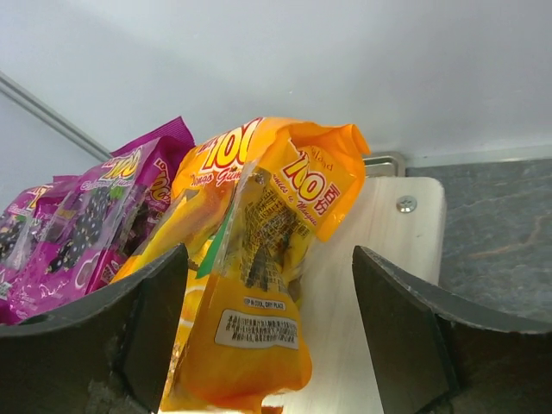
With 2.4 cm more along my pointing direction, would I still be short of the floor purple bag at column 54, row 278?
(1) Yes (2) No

(1)

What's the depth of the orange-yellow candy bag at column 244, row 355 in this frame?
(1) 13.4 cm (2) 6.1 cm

(1)

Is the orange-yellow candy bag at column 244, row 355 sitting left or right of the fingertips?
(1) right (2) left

(2)

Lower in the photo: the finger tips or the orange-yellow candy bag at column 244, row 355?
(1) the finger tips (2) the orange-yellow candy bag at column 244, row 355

(2)

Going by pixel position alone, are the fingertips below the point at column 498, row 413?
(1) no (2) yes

(1)

